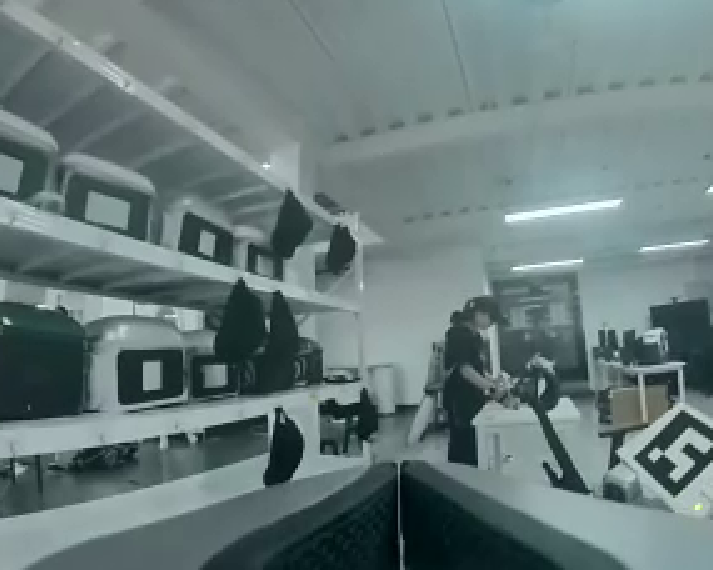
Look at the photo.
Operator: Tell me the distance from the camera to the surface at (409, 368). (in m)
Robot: 5.55 m
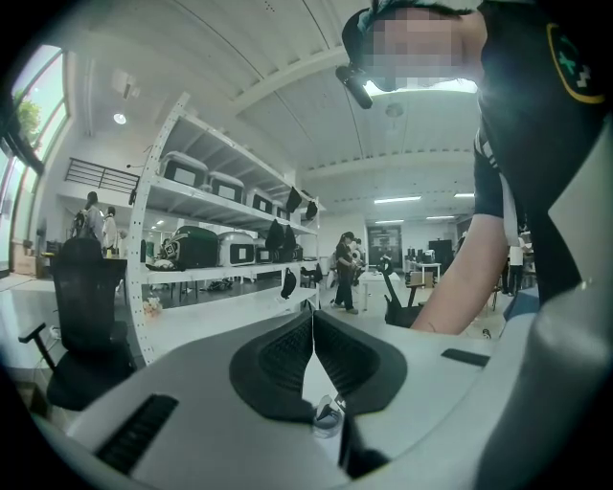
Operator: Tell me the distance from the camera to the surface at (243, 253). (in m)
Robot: 1.07 m
